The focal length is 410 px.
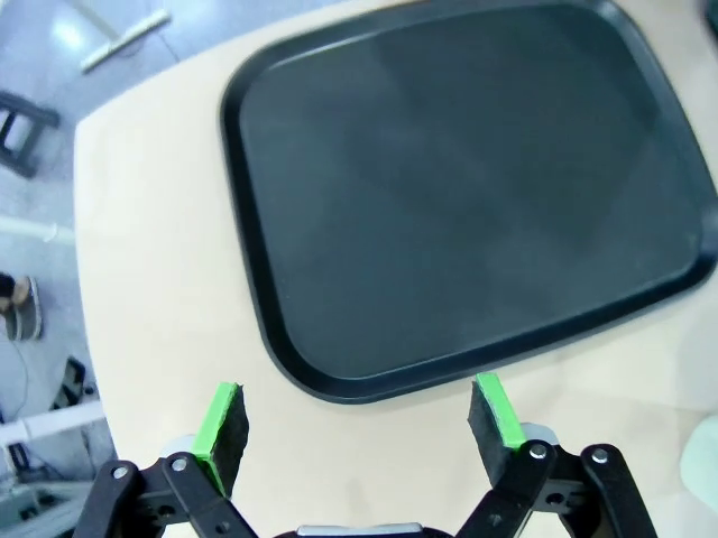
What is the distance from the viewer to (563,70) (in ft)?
0.816

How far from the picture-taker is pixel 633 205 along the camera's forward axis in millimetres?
235

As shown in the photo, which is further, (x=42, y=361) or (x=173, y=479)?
(x=42, y=361)

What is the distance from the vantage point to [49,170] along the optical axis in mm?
1367

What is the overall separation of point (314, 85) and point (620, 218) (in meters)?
0.237

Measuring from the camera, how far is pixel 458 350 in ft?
0.810

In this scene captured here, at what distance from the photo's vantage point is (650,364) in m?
0.227

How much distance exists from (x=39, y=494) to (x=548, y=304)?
5.509ft

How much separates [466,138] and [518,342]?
138 mm

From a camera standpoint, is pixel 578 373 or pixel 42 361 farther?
pixel 42 361

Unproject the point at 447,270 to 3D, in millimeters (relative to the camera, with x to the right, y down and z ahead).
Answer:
(56, -4, 252)

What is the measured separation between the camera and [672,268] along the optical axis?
22.6 centimetres

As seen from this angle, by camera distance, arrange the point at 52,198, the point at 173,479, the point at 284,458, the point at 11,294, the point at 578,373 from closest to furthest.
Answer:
1. the point at 173,479
2. the point at 578,373
3. the point at 284,458
4. the point at 11,294
5. the point at 52,198

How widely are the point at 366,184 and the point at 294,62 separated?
118 millimetres

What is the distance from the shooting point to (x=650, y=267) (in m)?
0.229

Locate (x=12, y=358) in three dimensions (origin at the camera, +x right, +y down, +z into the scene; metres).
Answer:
(-1.544, 0.366, 1.318)

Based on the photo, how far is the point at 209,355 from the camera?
0.275 meters

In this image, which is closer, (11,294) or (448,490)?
(448,490)

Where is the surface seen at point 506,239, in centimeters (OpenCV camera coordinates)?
(9.5, -2.4, 24.7)

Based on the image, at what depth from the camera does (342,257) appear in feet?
0.860

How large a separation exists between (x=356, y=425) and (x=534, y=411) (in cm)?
11.8

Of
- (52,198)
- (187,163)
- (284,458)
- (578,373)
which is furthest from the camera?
(52,198)

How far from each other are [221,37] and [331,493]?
61.08 inches
